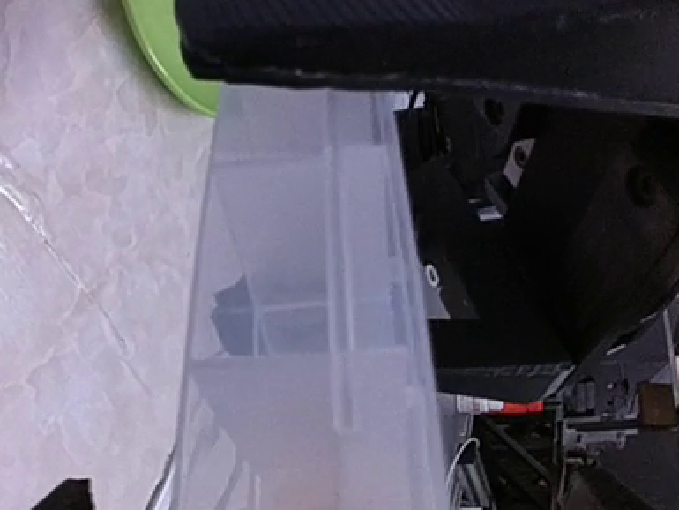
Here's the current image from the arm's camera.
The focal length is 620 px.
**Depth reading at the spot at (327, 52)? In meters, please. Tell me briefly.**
About 0.068 m from the camera.

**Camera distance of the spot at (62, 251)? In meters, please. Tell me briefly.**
About 0.227 m.

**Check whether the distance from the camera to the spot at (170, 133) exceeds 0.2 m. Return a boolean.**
True

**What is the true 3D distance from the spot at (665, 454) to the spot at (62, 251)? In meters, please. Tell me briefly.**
It's about 3.752 m.

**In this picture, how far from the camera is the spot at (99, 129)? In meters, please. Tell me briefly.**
It's about 0.249 m away.

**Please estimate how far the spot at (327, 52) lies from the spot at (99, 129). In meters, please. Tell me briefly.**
About 0.210 m apart.

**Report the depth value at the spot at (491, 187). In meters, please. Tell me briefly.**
Somewhere near 0.159 m.

